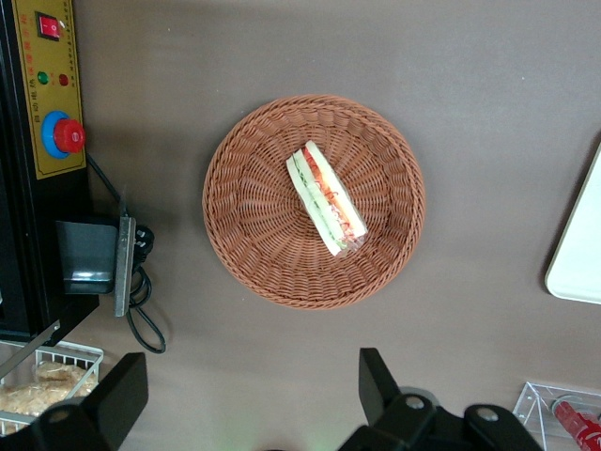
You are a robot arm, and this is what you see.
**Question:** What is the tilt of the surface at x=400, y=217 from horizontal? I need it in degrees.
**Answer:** approx. 65°

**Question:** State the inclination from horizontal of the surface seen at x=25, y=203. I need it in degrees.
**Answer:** approx. 55°

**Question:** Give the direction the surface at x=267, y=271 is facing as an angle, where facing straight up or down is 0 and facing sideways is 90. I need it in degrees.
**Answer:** approx. 56°

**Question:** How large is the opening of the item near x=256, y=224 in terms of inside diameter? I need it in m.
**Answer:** approx. 0.27 m

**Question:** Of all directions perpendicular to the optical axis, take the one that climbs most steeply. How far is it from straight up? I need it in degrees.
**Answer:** approx. 72°

